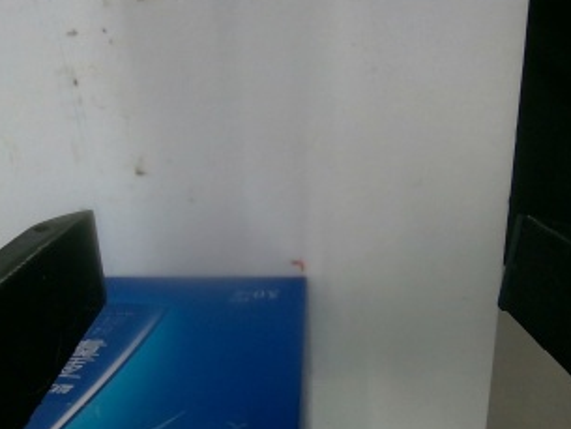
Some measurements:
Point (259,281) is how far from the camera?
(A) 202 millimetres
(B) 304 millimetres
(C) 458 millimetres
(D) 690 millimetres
B

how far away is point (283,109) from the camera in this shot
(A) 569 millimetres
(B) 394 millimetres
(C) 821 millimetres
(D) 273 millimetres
D

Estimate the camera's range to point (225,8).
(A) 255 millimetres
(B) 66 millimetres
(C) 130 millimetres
A

